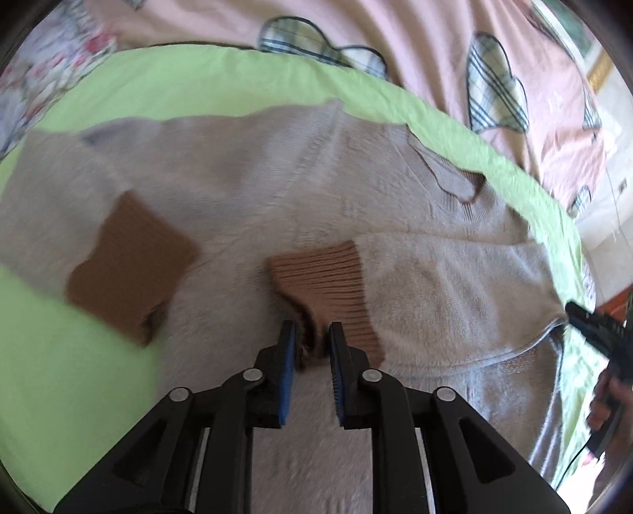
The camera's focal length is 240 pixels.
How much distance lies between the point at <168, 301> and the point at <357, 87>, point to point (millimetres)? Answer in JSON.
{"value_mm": 323}
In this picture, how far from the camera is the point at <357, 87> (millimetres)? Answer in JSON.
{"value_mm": 258}
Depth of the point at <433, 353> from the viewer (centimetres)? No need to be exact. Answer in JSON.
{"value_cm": 16}
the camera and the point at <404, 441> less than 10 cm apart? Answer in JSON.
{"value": true}
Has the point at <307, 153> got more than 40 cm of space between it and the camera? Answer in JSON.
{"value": false}
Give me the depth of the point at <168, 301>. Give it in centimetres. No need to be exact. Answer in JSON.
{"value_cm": 12}
